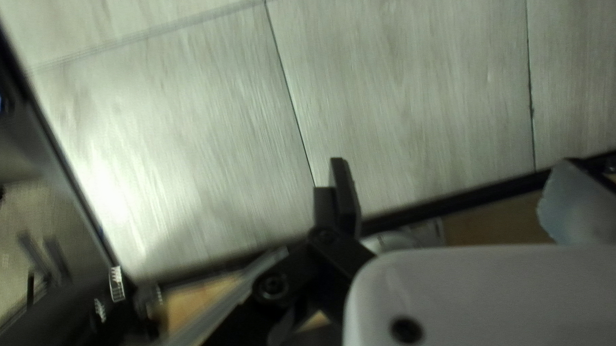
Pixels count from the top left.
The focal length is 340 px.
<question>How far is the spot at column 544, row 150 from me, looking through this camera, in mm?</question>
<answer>~484 millimeters</answer>
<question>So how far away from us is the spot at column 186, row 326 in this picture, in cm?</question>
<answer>~37.8 centimeters</answer>
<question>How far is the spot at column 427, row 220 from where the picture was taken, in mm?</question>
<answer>~497 millimeters</answer>
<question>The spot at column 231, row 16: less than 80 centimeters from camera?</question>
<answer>yes</answer>
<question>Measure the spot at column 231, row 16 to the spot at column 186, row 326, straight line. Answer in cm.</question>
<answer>~36.2 centimeters</answer>
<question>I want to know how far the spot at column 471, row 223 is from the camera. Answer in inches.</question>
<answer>~20.3 inches</answer>
